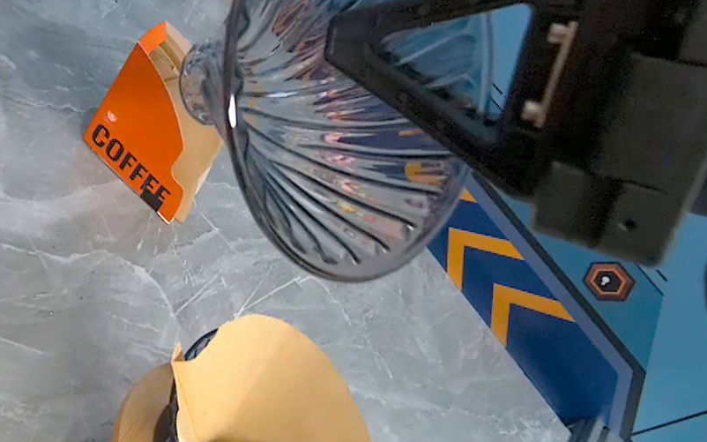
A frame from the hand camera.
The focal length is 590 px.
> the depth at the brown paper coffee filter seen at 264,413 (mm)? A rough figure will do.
Roughly 319 millimeters.
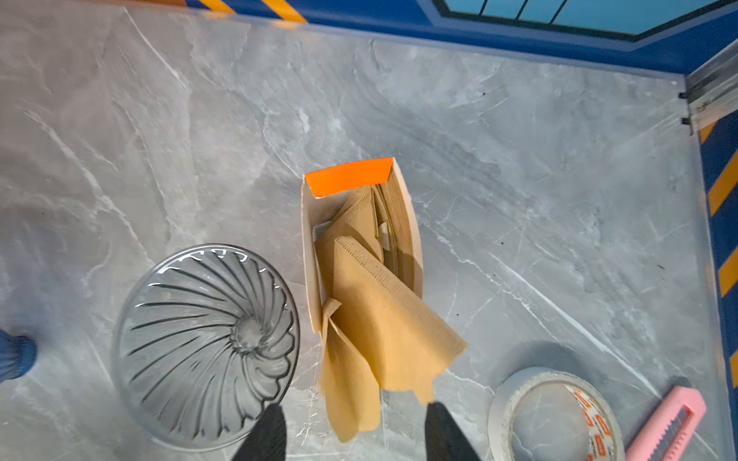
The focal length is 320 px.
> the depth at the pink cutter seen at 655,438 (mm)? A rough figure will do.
Roughly 252 millimeters.
